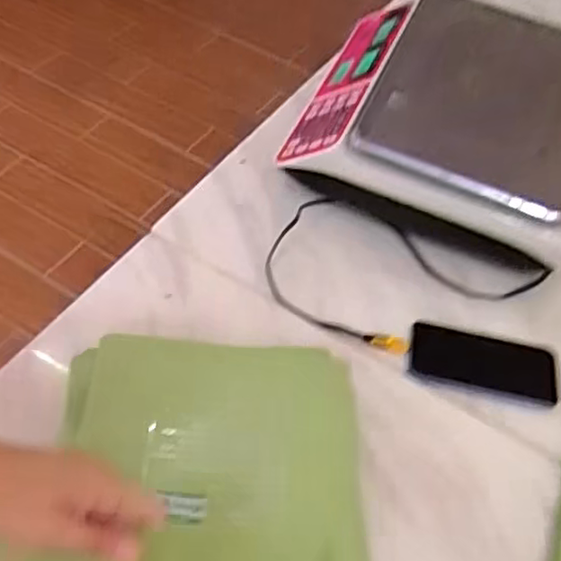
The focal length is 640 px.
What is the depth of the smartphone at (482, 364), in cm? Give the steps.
Edges: (407, 348), (558, 381)
True span across the line of sight ~ 15.1 cm
Apparent span = sqrt((558 - 407)**2 + (381 - 348)**2) = 155 px
Depth = focal length * true span / apparent span = 640 * 15.1 / 155 = 62.3 cm
